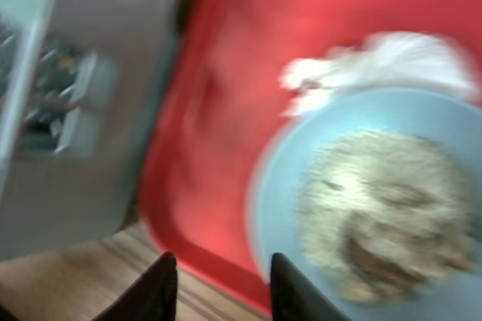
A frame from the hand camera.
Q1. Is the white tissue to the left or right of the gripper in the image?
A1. right

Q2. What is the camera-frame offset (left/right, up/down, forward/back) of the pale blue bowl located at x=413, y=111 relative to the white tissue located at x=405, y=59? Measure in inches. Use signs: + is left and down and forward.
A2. -0.5, 0.9, 0.5

